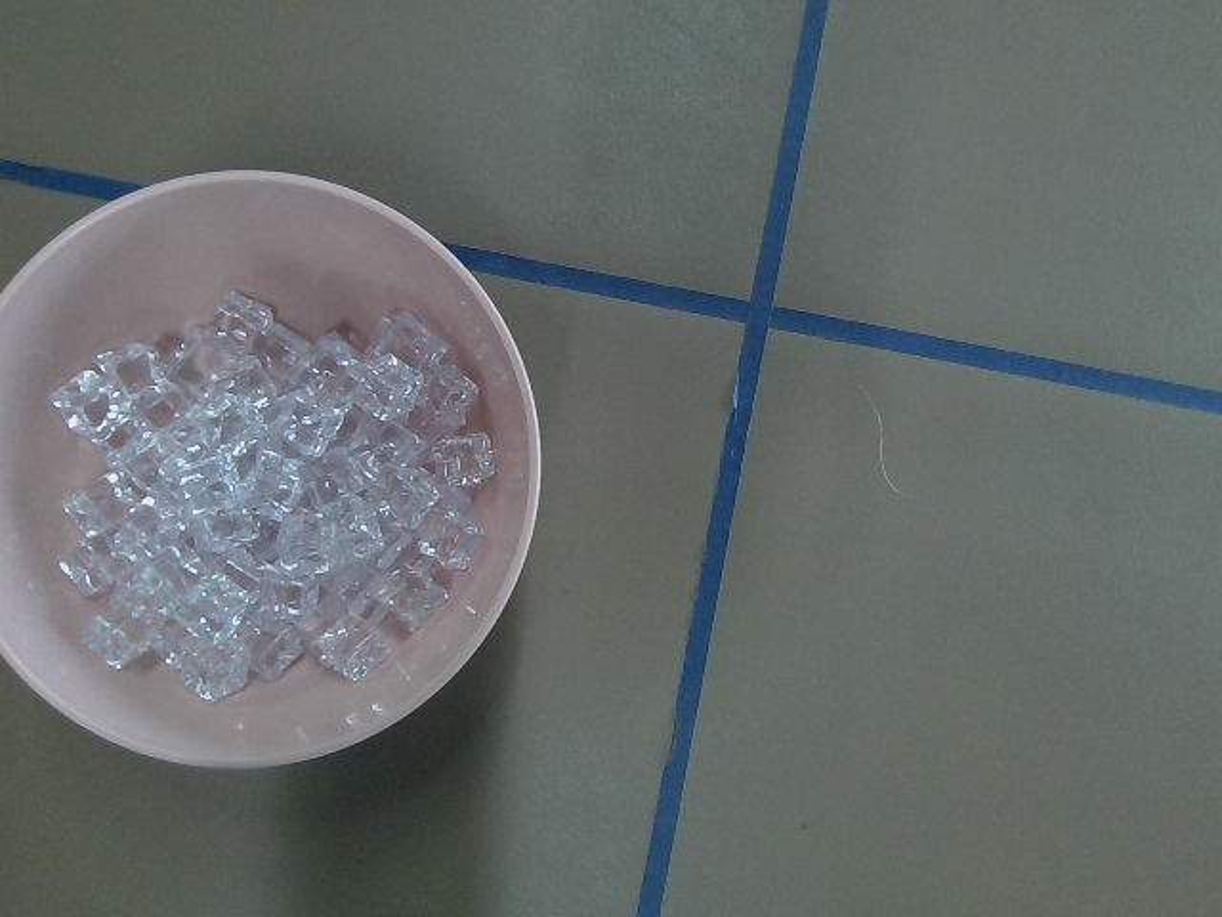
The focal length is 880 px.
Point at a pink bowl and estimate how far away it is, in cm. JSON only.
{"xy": [146, 266], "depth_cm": 33.1}
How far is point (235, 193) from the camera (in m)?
0.31
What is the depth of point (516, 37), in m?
0.41
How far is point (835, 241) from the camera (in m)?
0.40
